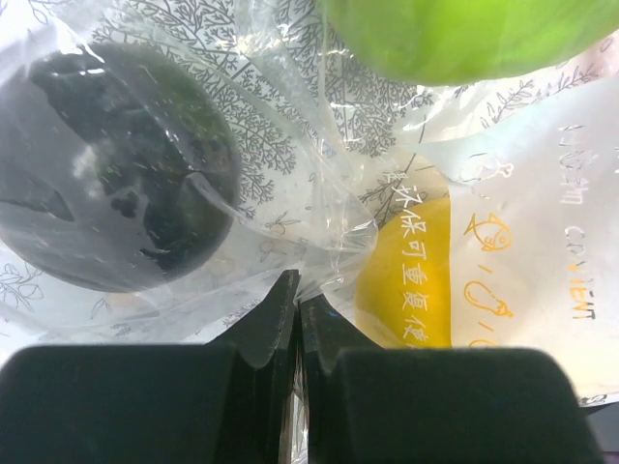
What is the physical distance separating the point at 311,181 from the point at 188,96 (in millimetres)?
56

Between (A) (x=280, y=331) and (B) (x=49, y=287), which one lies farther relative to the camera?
(B) (x=49, y=287)

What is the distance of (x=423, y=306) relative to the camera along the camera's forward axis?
116 millimetres

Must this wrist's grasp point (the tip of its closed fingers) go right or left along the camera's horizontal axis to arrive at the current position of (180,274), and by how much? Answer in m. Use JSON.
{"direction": "left", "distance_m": 0.048}

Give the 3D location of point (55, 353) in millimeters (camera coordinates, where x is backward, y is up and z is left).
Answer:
(-33, -10, 22)

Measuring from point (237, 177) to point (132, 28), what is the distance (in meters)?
0.06

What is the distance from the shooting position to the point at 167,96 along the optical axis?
0.12m

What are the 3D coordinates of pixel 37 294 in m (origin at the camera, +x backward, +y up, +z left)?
(-0.163, -0.025, 0.115)

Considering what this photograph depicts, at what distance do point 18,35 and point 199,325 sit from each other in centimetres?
12.4

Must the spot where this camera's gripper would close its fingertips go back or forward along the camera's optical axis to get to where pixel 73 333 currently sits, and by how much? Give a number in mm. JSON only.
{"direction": "forward", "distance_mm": 24}

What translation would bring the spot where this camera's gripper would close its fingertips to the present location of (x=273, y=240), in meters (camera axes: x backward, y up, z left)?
(-0.013, 0.016, 0.011)

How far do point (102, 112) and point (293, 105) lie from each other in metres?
0.06

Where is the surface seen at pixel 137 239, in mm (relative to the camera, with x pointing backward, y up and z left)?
(-133, -1, 58)

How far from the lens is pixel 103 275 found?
14.3cm

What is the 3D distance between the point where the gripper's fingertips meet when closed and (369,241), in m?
0.04

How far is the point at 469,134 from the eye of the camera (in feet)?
0.51

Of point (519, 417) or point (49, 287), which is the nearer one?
point (519, 417)

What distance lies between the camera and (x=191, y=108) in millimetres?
127

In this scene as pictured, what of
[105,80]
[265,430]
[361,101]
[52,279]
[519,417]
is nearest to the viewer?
[519,417]

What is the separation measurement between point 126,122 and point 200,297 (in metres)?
0.08

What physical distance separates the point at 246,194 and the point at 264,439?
106 millimetres

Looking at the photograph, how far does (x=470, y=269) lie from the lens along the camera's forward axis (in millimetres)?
116

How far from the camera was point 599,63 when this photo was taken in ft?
0.47

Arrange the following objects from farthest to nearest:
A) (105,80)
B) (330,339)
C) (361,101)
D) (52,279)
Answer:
(52,279) → (361,101) → (105,80) → (330,339)

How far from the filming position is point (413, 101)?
142 millimetres

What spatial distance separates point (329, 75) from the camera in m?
0.13

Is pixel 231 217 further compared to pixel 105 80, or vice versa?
pixel 231 217
